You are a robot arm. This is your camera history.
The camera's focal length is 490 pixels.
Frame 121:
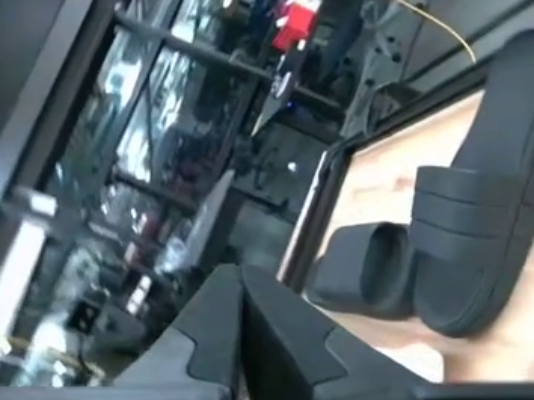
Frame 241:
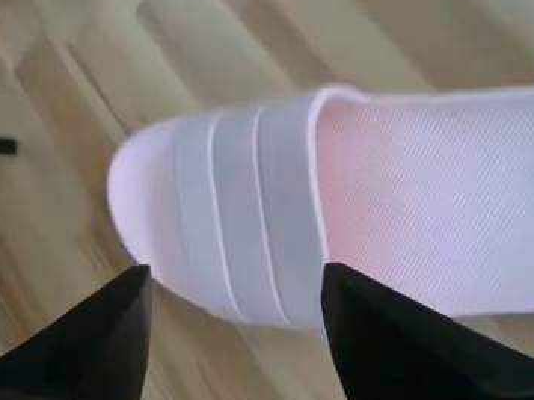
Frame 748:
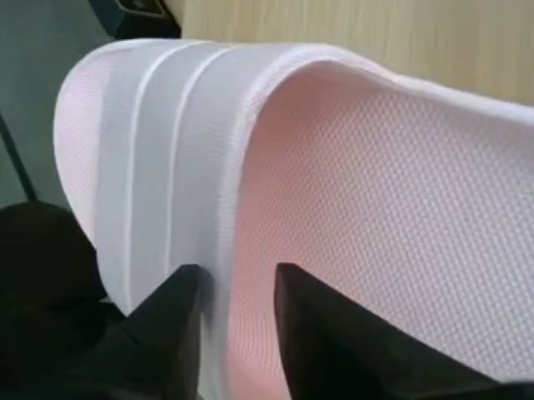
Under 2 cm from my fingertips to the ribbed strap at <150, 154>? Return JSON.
{"result": false}
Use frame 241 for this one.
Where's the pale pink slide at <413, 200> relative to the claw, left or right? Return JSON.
{"result": "right"}
